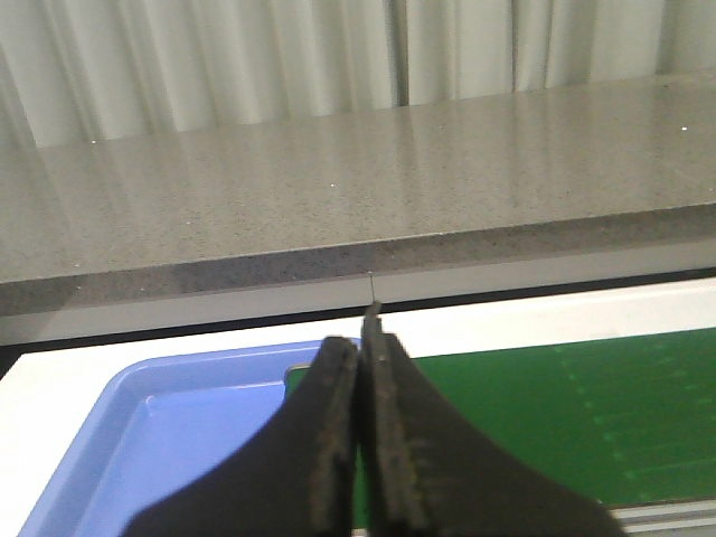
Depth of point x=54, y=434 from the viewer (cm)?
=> It's 52cm away.
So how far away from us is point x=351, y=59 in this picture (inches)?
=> Somewhere near 44in.
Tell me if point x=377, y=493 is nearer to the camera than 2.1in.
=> no
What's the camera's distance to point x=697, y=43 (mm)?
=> The depth is 1179mm.
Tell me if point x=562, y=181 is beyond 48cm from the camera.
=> yes
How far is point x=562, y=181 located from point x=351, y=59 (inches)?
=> Roughly 23in in a straight line.
